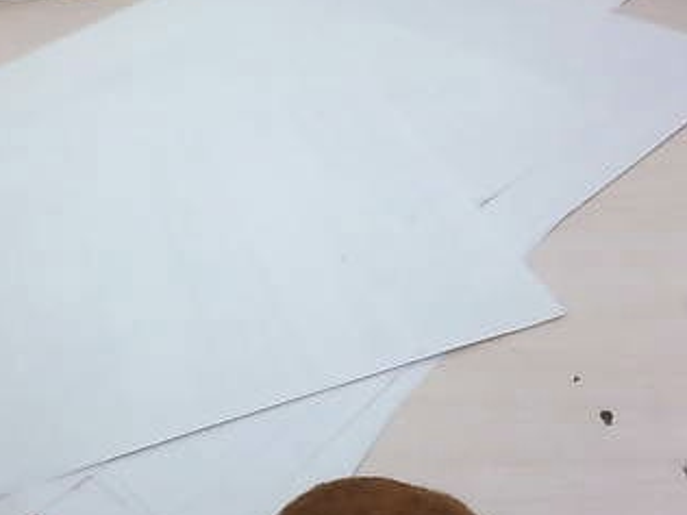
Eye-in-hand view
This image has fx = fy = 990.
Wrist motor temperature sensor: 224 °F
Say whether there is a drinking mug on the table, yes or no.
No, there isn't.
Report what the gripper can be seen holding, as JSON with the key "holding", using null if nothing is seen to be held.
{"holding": null}
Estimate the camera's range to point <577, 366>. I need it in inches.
Approximately 11.4in.
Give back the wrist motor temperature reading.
224 °F
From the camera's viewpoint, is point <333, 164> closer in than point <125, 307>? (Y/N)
N
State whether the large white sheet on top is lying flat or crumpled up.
Lying flat
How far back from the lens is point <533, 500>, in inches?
Roughly 10.1in.
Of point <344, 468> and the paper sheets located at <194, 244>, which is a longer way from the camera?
The paper sheets located at <194, 244>, by depth.
